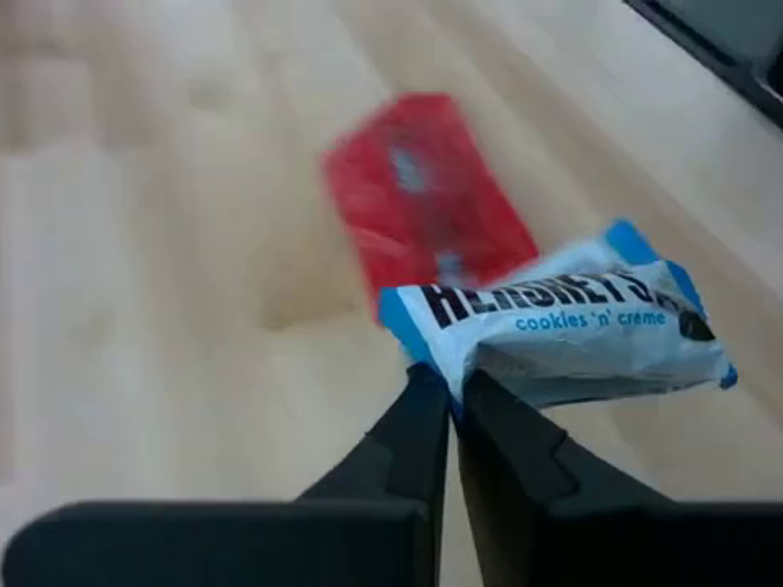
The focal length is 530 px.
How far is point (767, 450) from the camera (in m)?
0.155
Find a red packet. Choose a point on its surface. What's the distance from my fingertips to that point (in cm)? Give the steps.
Where the fingertips would meet: at (451, 391), depth: about 11.0 cm
Red packet: at (439, 233), depth: about 19.2 cm
Ahead = object depth - fingertip depth = 19.2 - 11.0 = 8.2 cm
Right of the fingertips: about 0.3 cm
Down from the fingertips: about -4.2 cm
Straight-line distance = sqrt(ahead^2 + right^2 + down^2) = sqrt(8.2^2 + 0.3^2 + (-4.2)^2) = 9.2 cm
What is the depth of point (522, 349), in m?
0.107
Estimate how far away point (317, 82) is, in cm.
25.5
